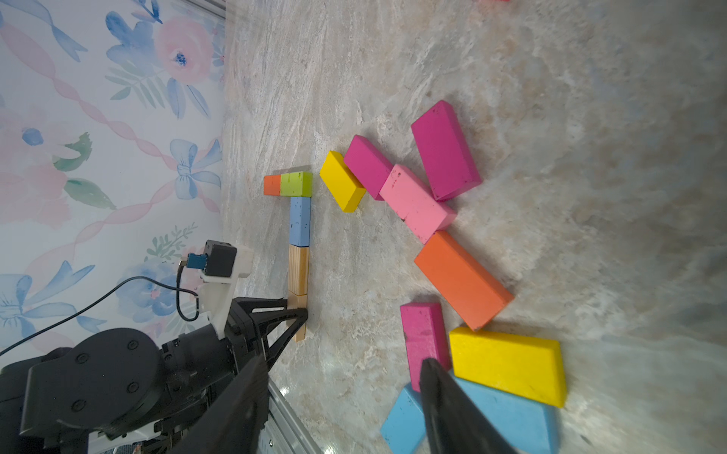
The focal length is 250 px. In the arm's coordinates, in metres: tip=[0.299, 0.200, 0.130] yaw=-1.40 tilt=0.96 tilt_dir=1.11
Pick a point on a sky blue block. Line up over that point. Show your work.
Sky blue block: pixel (511, 420)
Spot straight below the gripper: (472, 317)
Error right in the picture ≈ 0.021 m
Error up in the picture ≈ -0.051 m
Picture right, in the arm's axes = (cos(yaw), sin(yaw)) = (cos(-1.40), sin(-1.40)) = (0.170, -0.985)
Picture up, in the arm's axes = (-sin(yaw), cos(yaw)) = (0.985, 0.170)
Move = error right × picture right + error up × picture up = 0.021 × (0.170, -0.985) + (-0.051) × (0.985, 0.170) = (-0.047, -0.029) m
Goal = tip + move = (0.299, 0.200) + (-0.047, -0.029) = (0.252, 0.171) m
Distance to move = √((-0.047)² + (-0.029)²) = 0.055 m
Lined up before the move (within 0.02 m)? 0.055 ≥ 0.02, so no
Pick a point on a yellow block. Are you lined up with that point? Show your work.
Yellow block: pixel (507, 364)
Spot straight below the gripper: (472, 317)
Error right in the picture ≈ 0.020 m
Error up in the picture ≈ -0.022 m
Picture right, in the arm's axes = (cos(yaw), sin(yaw)) = (cos(-1.40), sin(-1.40)) = (0.170, -0.985)
Picture up, in the arm's axes = (-sin(yaw), cos(yaw)) = (0.985, 0.170)
Move = error right × picture right + error up × picture up = 0.020 × (0.170, -0.985) + (-0.022) × (0.985, 0.170) = (-0.018, -0.023) m
Goal = tip + move = (0.299, 0.200) + (-0.018, -0.023) = (0.281, 0.177) m
Distance to move = √((-0.018)² + (-0.023)²) = 0.029 m
Lined up (within 0.02 m)? 0.029 ≥ 0.02, so no
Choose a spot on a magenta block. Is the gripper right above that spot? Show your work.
Magenta block: pixel (423, 339)
Spot straight below the gripper: (472, 317)
Error right in the picture ≈ -0.036 m
Error up in the picture ≈ -0.023 m
Picture right, in the arm's axes = (cos(yaw), sin(yaw)) = (cos(-1.40), sin(-1.40)) = (0.170, -0.985)
Picture up, in the arm's axes = (-sin(yaw), cos(yaw)) = (0.985, 0.170)
Move = error right × picture right + error up × picture up = -0.036 × (0.170, -0.985) + (-0.023) × (0.985, 0.170) = (-0.029, 0.032) m
Goal = tip + move = (0.299, 0.200) + (-0.029, 0.032) = (0.270, 0.232) m
Distance to move = √((-0.029)² + 0.032²) = 0.043 m
Lined up (within 0.02 m)? 0.043 ≥ 0.02, so no
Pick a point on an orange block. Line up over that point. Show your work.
Orange block: pixel (273, 184)
Spot straight below the gripper: (472, 317)
Error right in the picture ≈ -0.296 m
Error up in the picture ≈ 0.122 m
Picture right, in the arm's axes = (cos(yaw), sin(yaw)) = (cos(-1.40), sin(-1.40)) = (0.170, -0.985)
Picture up, in the arm's axes = (-sin(yaw), cos(yaw)) = (0.985, 0.170)
Move = error right × picture right + error up × picture up = -0.296 × (0.170, -0.985) + 0.122 × (0.985, 0.170) = (0.070, 0.312) m
Goal = tip + move = (0.299, 0.200) + (0.070, 0.312) = (0.369, 0.512) m
Distance to move = √(0.070² + 0.312²) = 0.320 m
Lined up before the move (within 0.02 m)? 0.320 ≥ 0.02, so no
